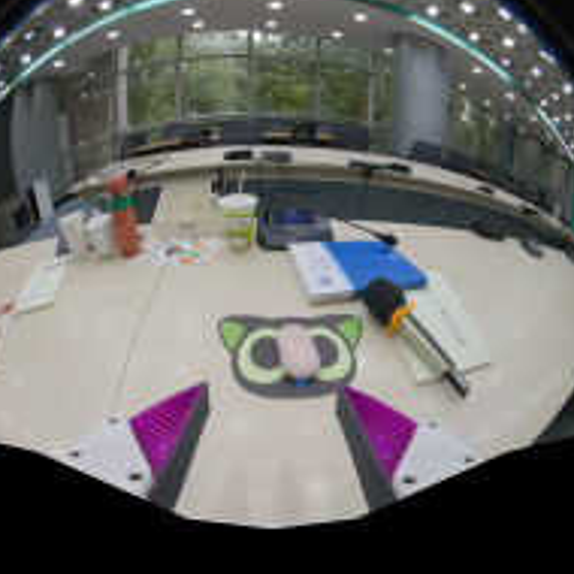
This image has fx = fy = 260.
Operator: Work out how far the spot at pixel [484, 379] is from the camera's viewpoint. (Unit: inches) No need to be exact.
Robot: roughly 14 in
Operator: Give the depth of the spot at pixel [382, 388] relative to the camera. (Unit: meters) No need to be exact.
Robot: roughly 0.37 m
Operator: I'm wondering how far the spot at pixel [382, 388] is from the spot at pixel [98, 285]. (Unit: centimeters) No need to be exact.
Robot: roughly 64 cm
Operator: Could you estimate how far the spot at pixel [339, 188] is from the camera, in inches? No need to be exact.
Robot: roughly 85 in
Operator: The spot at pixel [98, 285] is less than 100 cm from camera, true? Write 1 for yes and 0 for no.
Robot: 1
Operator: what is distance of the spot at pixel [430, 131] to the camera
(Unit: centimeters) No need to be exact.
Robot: roughly 293 cm
